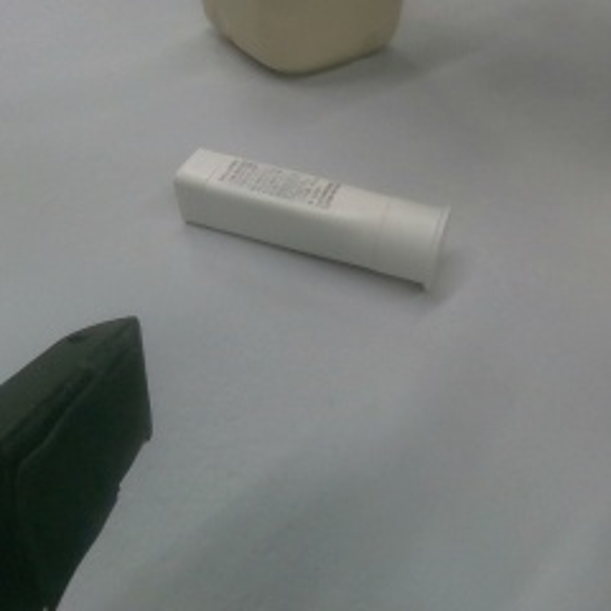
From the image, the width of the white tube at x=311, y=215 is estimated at 2.4 cm.
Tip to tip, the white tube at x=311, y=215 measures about 8.9 cm.
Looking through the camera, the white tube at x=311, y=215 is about 17.1 cm away.
